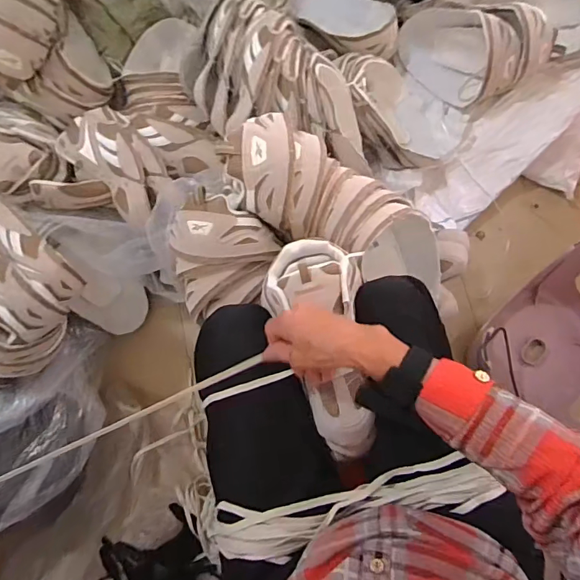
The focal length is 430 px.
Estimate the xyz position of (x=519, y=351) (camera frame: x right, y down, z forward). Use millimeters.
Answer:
(472, 127, 880)

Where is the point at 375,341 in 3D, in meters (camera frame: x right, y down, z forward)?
(0.080, 0.048, 0.403)

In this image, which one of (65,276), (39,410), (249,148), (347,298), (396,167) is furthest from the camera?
(396,167)

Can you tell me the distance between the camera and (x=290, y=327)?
0.43m

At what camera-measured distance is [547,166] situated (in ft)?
3.14

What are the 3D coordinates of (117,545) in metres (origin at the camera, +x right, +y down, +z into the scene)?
(-0.319, 0.473, 0.804)

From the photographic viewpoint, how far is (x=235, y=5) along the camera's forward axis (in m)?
0.76

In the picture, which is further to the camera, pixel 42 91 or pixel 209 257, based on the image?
pixel 42 91

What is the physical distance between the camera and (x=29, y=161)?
2.488 ft

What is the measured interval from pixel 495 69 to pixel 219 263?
27.13 inches

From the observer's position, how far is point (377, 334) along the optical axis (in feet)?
1.34

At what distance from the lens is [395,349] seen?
1.297 feet

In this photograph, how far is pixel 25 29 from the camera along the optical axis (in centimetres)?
71.9

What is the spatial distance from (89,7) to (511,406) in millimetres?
1007

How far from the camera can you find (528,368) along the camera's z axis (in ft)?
2.86

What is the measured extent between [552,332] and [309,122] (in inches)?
25.05

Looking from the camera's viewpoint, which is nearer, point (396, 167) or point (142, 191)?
point (142, 191)

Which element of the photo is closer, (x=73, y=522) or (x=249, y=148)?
(x=249, y=148)

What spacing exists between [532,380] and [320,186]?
0.62m

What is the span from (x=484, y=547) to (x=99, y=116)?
2.773 feet

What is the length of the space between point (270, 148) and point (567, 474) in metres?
0.47

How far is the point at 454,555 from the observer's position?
39.0cm

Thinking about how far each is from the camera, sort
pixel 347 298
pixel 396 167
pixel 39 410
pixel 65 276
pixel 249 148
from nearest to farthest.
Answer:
1. pixel 347 298
2. pixel 249 148
3. pixel 65 276
4. pixel 39 410
5. pixel 396 167
